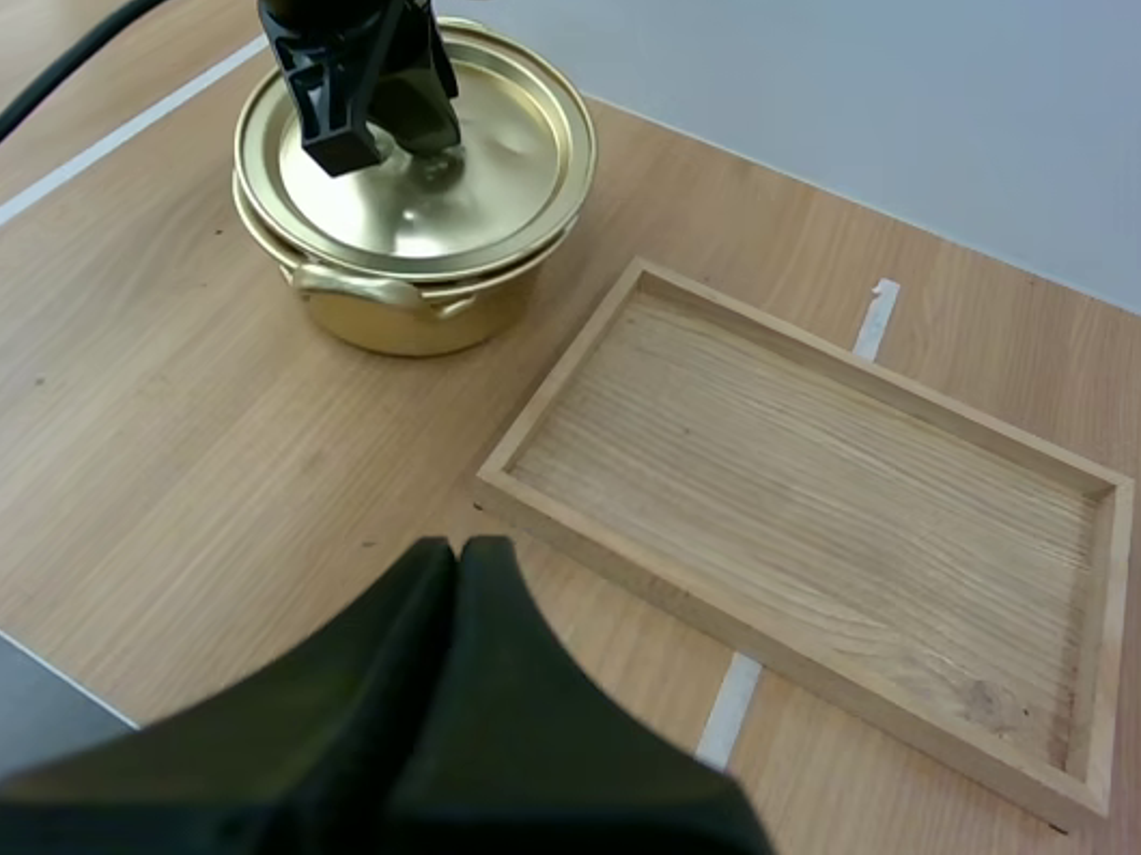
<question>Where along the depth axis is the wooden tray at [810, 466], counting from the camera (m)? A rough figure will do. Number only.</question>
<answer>0.39</answer>
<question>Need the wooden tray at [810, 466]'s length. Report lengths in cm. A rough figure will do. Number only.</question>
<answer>26</answer>
